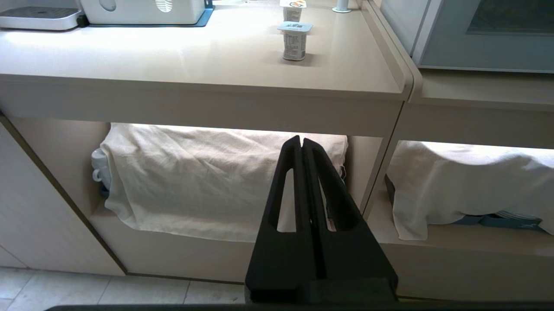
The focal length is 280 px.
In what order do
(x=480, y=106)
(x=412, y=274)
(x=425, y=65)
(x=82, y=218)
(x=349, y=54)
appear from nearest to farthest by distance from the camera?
(x=480, y=106), (x=425, y=65), (x=349, y=54), (x=82, y=218), (x=412, y=274)

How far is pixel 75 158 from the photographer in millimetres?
795

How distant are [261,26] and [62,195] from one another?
0.70 metres

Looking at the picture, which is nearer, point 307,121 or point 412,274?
point 307,121

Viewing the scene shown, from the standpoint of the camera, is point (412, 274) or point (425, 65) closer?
point (425, 65)

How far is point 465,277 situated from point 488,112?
2.285 feet

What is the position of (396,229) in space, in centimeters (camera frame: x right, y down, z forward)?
(36.2, 21.4, 85.4)

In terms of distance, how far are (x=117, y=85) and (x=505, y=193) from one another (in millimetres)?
984

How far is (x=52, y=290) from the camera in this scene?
3.619ft

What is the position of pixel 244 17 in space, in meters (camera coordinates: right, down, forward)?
(-0.092, -0.393, 0.779)

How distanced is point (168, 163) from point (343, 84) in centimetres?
57.1

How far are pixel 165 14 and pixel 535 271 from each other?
130.1 centimetres

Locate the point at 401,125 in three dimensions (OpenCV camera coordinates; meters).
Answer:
(0.235, -0.063, 0.533)

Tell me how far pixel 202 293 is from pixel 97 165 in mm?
624

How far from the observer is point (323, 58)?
0.58 meters

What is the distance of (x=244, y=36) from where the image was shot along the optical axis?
0.67 meters

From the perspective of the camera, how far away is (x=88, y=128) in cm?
83.6

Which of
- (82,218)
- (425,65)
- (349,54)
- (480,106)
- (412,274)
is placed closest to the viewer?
(480,106)

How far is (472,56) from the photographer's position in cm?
50.4

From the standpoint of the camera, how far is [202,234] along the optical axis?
0.85 meters

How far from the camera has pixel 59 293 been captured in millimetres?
1093

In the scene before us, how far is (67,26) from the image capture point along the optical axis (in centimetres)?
68.1
